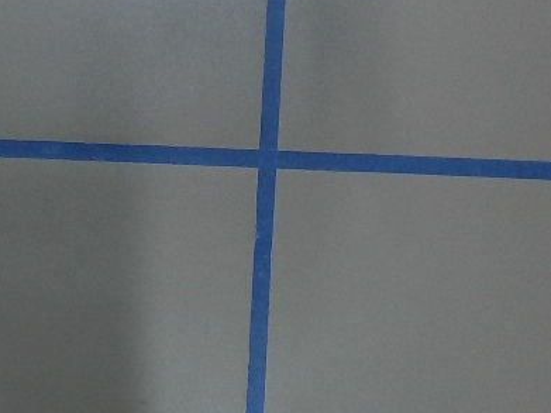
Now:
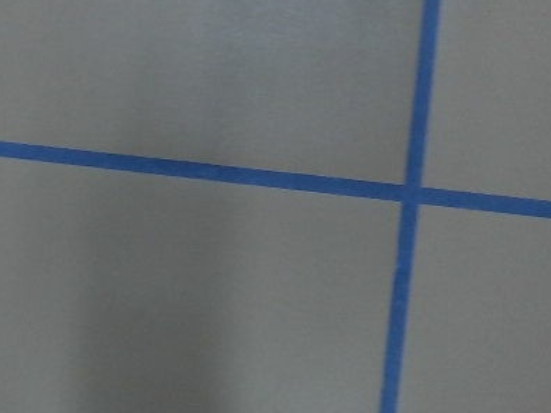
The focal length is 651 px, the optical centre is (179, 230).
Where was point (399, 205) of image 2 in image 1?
[256, 171]
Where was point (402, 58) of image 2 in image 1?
[251, 14]
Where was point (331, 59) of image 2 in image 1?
[178, 19]
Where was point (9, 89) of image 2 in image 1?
out of view
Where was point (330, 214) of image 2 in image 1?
[186, 186]
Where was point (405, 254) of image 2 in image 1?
[265, 223]
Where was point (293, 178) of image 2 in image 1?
[145, 149]
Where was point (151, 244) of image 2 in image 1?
out of view
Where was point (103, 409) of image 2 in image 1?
out of view
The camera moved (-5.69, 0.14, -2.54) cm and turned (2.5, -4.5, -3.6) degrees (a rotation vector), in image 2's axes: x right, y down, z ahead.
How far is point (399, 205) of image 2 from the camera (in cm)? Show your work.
Match in image 1: (256, 171)
Lens distortion: small
With the camera's turn undone = (256, 171) rotated by (-2.5, 4.5, 3.6) degrees = (311, 206)
Disparity in x = 311 - 399 = -88 px
Pixels from centre = 311 - 179 = 132 px
Depth = (focal length * move right - pixels from centre * move ahead) / disparity = (651 * (-5.69) - 132 * (-2.54)) / (-88) = (-3704.19 - (-335.28)) / (-88) = -3368.91 / (-88) = 38.3 cm
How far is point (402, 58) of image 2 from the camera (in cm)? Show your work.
Match in image 1: (251, 14)
Lens distortion: small
With the camera's turn undone = (251, 14) rotated by (-2.5, 4.5, 3.6) degrees = (315, 49)
Disparity in x = 315 - 402 = -87 px
Pixels from centre = 315 - 179 = 136 px
Depth = (focal length * move right - pixels from centre * move ahead) / disparity = (651 * (-5.69) - 136 * (-2.54)) / (-87) = (-3704.19 - (-345.44)) / (-87) = -3358.75 / (-87) = 38.6 cm
